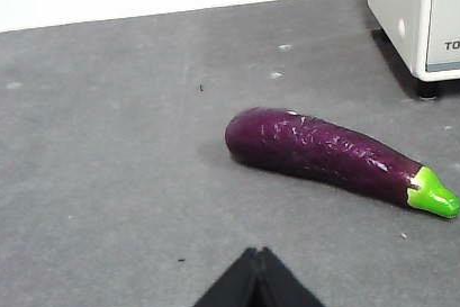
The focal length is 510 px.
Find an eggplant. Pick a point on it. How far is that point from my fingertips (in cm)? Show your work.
Where the fingertips would meet: at (261, 284), depth: about 12.3 cm
Eggplant: at (282, 141), depth: about 35.0 cm
Ahead = object depth - fingertip depth = 35.0 - 12.3 = 22.7 cm
Right of the fingertips: about 1.7 cm
Down from the fingertips: about -4.4 cm
Straight-line distance = sqrt(ahead^2 + right^2 + down^2) = sqrt(22.7^2 + 1.7^2 + (-4.4)^2) = 23.2 cm
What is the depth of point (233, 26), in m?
0.659
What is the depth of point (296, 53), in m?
0.559
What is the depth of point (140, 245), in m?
0.321
